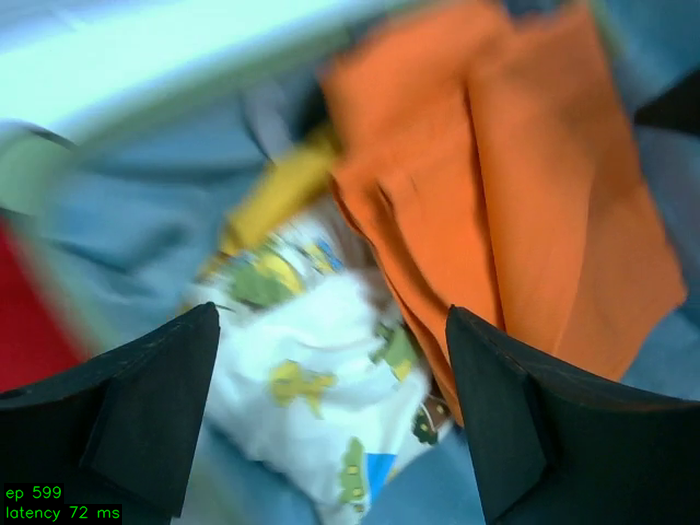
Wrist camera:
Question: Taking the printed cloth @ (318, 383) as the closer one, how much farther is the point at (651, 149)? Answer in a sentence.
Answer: I'd say 116 millimetres.

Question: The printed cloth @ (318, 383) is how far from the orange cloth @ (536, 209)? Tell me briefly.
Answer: Around 173 millimetres.

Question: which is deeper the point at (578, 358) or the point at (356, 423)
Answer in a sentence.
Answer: The point at (578, 358), it's more distant.

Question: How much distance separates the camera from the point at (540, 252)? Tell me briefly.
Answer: Roughly 265 millimetres from the viewpoint.

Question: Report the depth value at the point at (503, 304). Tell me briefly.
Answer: Maybe 264 millimetres.

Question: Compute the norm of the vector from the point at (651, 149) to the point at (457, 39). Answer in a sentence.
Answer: My estimate is 212 millimetres.

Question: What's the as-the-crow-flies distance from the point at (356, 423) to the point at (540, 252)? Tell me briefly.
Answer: Somewhere around 154 millimetres.

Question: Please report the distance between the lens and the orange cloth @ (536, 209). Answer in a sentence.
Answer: That's 272 millimetres.

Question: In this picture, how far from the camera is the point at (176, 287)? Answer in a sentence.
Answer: It's about 259 millimetres away.

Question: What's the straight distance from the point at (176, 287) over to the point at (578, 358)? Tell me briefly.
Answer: ~271 millimetres

